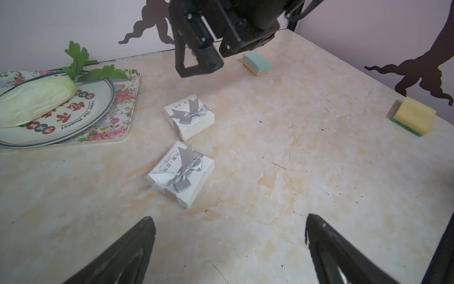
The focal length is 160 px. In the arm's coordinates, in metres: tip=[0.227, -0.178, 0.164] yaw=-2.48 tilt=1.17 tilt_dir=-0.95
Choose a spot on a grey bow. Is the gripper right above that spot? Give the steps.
Grey bow: pixel (174, 182)
Going straight down, the gripper lands at: (220, 255)
Error right in the image ≈ -0.068 m
Error up in the image ≈ 0.075 m
Image right, in the arm's axes = (cos(yaw), sin(yaw)) = (cos(-2.48), sin(-2.48)) = (-0.789, -0.614)
Image up, in the arm's axes = (-sin(yaw), cos(yaw)) = (0.614, -0.789)
Move = error right * image right + error up * image up = -0.068 * (-0.789, -0.614) + 0.075 * (0.614, -0.789) = (0.100, -0.017) m
New position = tip + move = (0.227, -0.178) + (0.100, -0.017) = (0.327, -0.195) m
Length of the move = sqrt(0.100^2 + (-0.017)^2) = 0.101 m
Lined up (within 0.02 m)? 0.101 >= 0.02, so no
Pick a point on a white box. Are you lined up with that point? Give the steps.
White box: pixel (201, 122)
Going straight down, the gripper lands at: (220, 255)
Error right in the image ≈ -0.043 m
Error up in the image ≈ 0.195 m
Image right, in the arm's axes = (cos(yaw), sin(yaw)) = (cos(-2.48), sin(-2.48)) = (-0.789, -0.614)
Image up, in the arm's axes = (-sin(yaw), cos(yaw)) = (0.614, -0.789)
Move = error right * image right + error up * image up = -0.043 * (-0.789, -0.614) + 0.195 * (0.614, -0.789) = (0.154, -0.127) m
New position = tip + move = (0.227, -0.178) + (0.154, -0.127) = (0.381, -0.305) m
Length of the move = sqrt(0.154^2 + (-0.127)^2) = 0.200 m
Lined up (within 0.02 m)? 0.200 >= 0.02, so no
